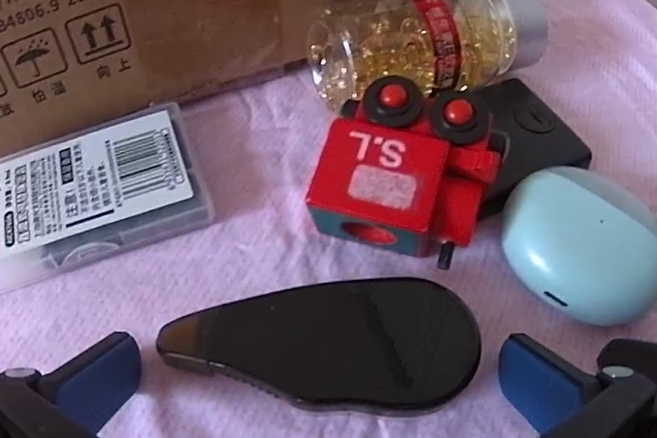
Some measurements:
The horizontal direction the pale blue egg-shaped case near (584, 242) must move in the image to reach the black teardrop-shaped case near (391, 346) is left.
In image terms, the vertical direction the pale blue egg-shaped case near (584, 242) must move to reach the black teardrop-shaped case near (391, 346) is down.
